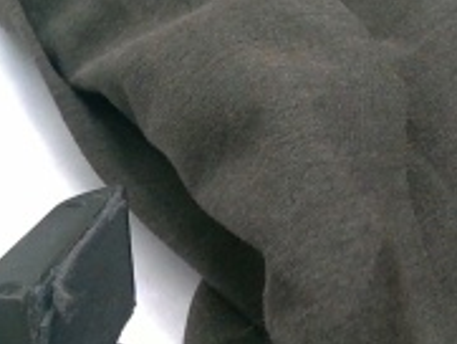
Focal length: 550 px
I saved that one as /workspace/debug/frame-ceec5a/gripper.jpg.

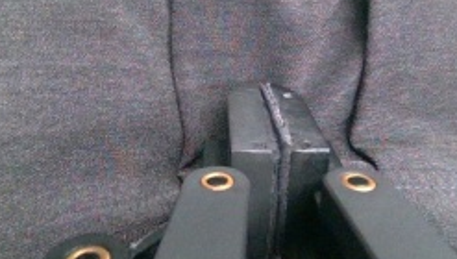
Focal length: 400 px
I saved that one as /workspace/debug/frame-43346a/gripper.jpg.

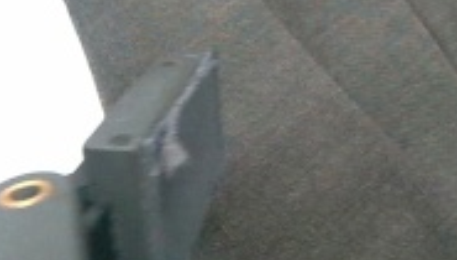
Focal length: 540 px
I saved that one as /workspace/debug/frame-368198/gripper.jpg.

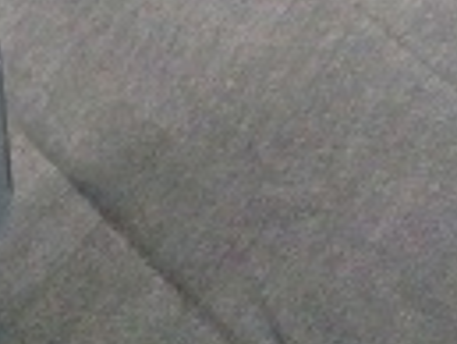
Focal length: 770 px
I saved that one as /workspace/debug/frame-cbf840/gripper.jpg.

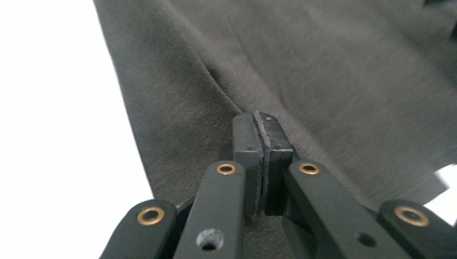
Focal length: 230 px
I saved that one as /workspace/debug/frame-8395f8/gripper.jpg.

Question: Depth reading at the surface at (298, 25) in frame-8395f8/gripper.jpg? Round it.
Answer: About 18 centimeters

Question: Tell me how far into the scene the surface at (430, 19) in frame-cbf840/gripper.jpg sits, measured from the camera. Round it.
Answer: About 16 centimeters

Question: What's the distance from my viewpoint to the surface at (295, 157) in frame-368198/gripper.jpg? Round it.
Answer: About 12 centimeters

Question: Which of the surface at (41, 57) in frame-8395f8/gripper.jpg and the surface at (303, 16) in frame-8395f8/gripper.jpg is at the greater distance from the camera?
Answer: The surface at (303, 16) in frame-8395f8/gripper.jpg

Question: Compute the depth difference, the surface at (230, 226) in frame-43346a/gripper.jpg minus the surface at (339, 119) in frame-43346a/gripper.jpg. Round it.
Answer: About -8 centimeters

